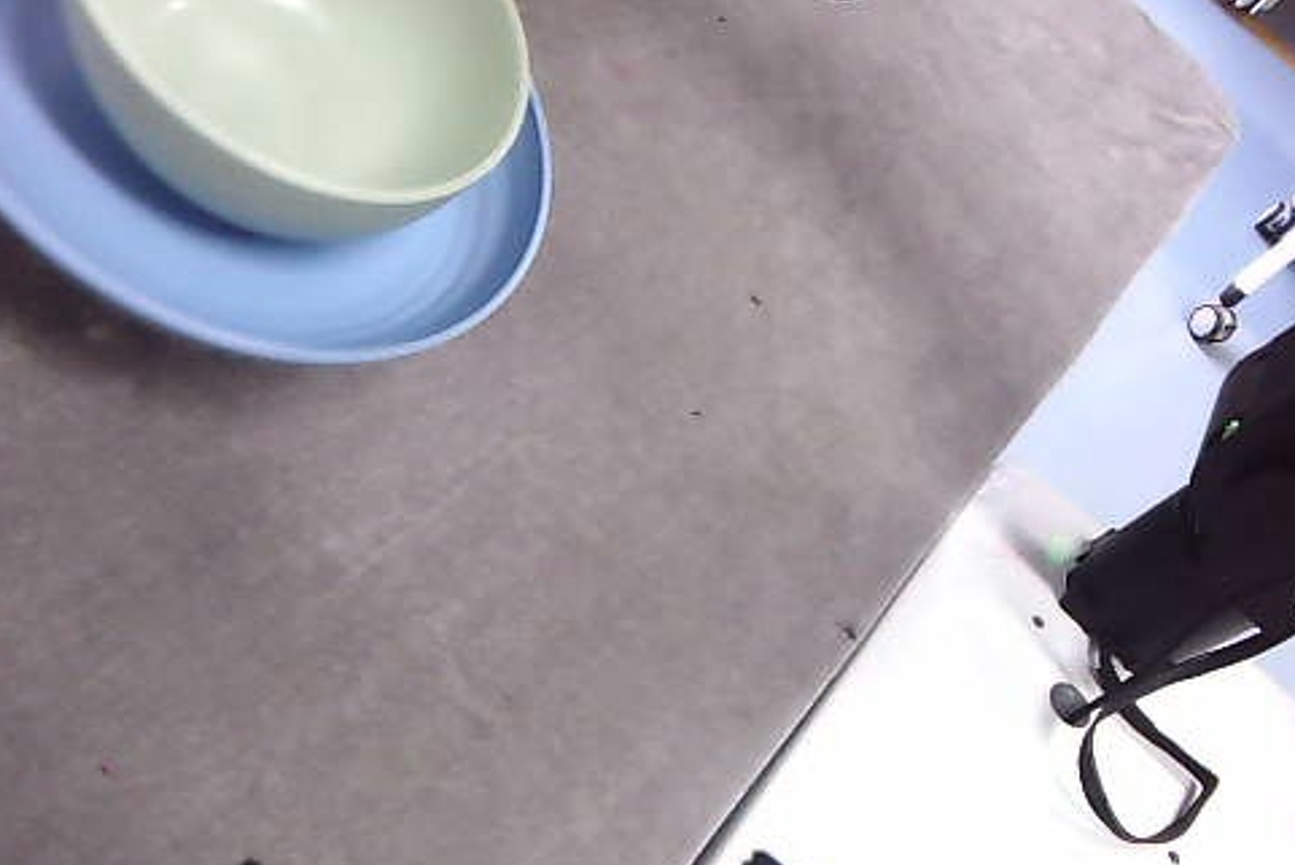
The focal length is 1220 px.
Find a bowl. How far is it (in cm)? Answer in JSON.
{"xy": [313, 92], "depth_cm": 45.8}
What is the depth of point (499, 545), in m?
0.428
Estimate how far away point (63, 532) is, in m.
0.365
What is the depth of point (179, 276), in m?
0.414
